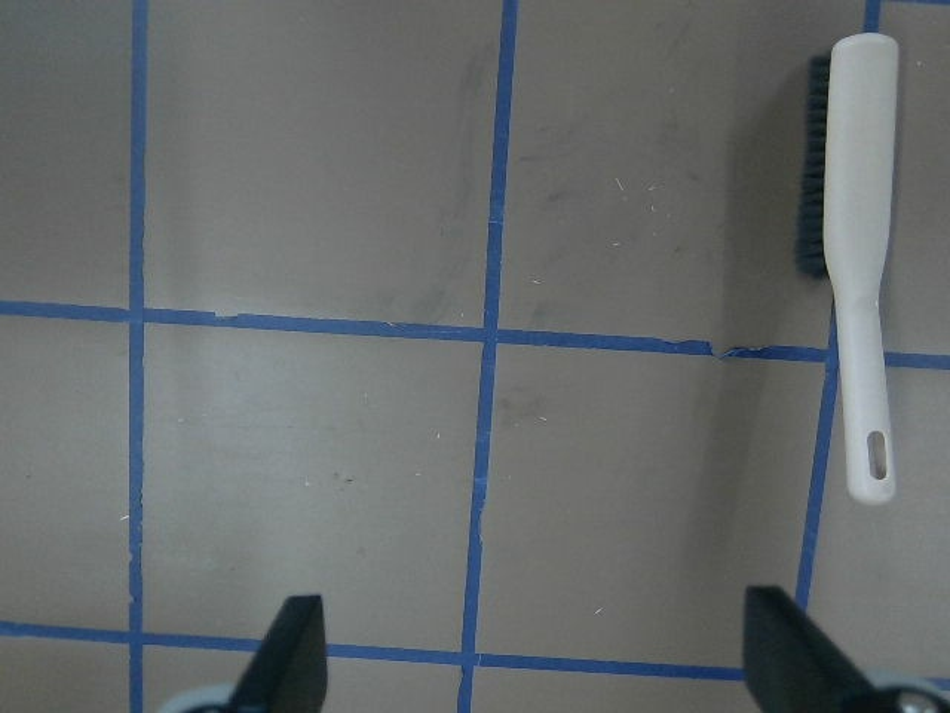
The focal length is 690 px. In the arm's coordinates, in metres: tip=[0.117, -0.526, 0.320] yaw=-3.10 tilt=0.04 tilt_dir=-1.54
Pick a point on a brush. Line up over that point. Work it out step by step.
Brush: at (852, 85)
Going straight down, the gripper lands at: (499, 414)
Offset right in the picture ≈ 0.207 m
Offset up in the picture ≈ 0.199 m
Picture right, in the arm's axes = (cos(yaw), sin(yaw)) = (cos(-3.10), sin(-3.10)) = (-0.999, -0.042)
Picture up, in the arm's axes = (-sin(yaw), cos(yaw)) = (0.042, -0.999)
Move = offset right × picture right + offset up × picture up = 0.207 × (-0.999, -0.042) + 0.199 × (0.042, -0.999) = (-0.198, -0.207) m
New position = tip + move = (0.117, -0.526) + (-0.198, -0.207) = (-0.081, -0.733) m
Length of the move = √((-0.198)² + (-0.207)²) = 0.286 m
Already lined up (within 0.02 m)? 0.286 ≥ 0.02, so no
